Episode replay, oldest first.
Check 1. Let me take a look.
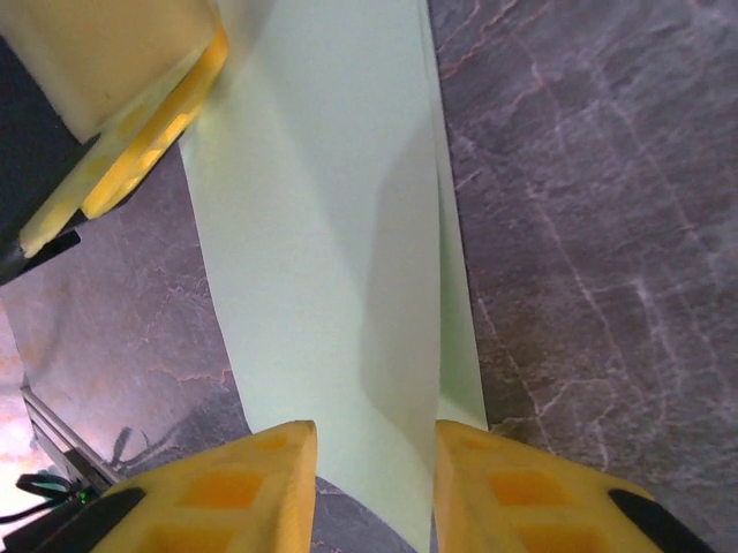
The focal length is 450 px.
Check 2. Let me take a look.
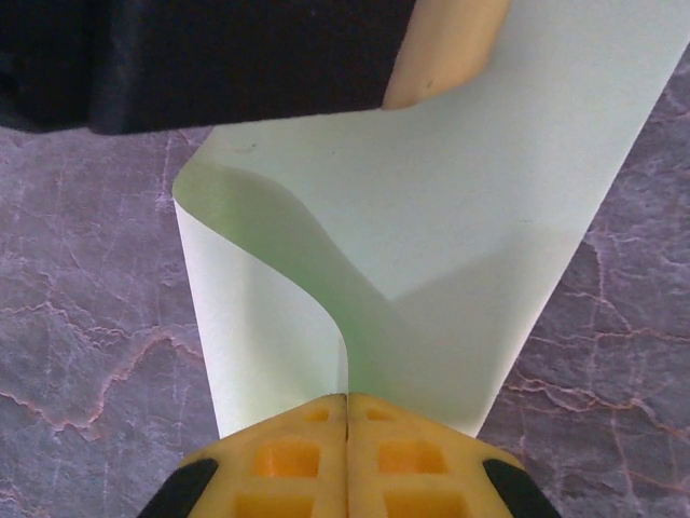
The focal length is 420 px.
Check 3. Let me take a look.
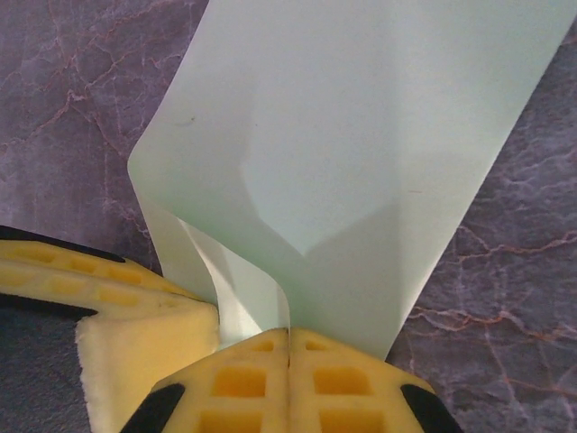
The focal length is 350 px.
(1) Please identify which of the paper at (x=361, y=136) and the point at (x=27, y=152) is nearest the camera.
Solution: the paper at (x=361, y=136)
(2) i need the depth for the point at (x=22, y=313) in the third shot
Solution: 0.067 m
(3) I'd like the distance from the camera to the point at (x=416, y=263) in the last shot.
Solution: 0.081 m
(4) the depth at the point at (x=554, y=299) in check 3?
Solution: 0.069 m
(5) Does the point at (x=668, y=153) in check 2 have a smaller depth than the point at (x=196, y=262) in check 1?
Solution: yes
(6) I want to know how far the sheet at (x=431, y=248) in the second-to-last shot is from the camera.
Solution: 0.097 m
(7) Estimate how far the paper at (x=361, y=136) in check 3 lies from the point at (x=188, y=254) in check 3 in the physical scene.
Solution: 0.064 m
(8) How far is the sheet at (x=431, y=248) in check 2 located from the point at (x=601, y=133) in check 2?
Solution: 0.042 m
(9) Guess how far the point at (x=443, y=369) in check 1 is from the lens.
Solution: 0.096 m
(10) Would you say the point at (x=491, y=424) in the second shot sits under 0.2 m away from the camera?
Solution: yes
